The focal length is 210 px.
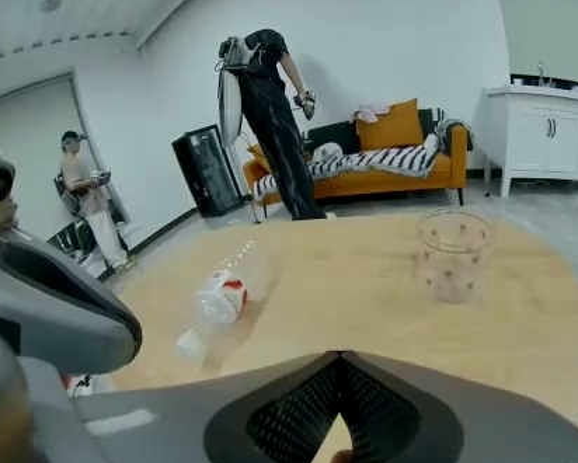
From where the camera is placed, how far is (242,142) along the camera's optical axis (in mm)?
2536

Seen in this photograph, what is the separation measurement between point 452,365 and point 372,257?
210 millimetres

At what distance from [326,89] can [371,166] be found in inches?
41.07

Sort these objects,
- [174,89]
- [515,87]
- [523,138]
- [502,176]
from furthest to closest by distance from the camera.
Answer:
[174,89] > [502,176] > [523,138] > [515,87]

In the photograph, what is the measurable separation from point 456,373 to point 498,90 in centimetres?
181.5

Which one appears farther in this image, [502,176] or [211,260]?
[502,176]

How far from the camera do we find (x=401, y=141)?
1455 millimetres

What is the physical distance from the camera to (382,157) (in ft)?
4.257

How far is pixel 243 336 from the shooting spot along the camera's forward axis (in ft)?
0.923

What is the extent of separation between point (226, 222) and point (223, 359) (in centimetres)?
231.4

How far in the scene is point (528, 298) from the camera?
0.145 metres

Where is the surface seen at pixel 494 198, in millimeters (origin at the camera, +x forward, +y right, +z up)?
(1090, 1458, 281)

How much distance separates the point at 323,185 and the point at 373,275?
1334 millimetres

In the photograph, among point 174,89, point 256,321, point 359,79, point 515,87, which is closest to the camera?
point 256,321

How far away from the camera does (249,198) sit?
2.946 m

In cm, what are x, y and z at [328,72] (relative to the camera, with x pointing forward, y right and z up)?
(170.4, 29.0, 146.1)

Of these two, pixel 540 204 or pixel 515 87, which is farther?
pixel 540 204

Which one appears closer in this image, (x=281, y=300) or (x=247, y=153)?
(x=281, y=300)

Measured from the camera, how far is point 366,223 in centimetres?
43.2

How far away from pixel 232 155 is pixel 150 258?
155.2 cm

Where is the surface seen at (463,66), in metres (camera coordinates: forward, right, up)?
(1.110, 1.281, 1.388)

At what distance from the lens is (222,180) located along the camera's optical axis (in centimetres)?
271.8

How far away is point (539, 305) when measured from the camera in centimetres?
13.0
